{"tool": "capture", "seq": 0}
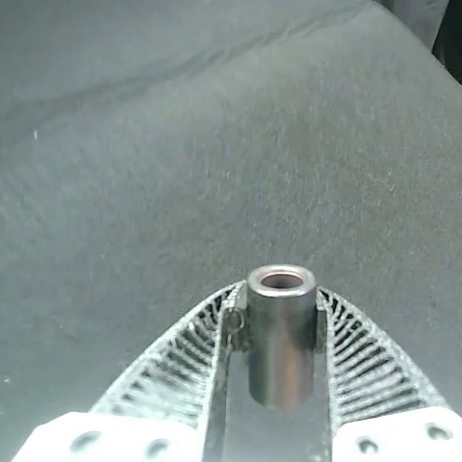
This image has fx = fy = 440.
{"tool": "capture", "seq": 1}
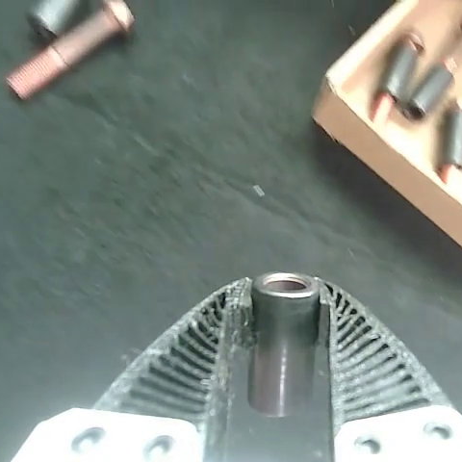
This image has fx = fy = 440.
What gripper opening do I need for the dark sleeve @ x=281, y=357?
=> 0.017 meters
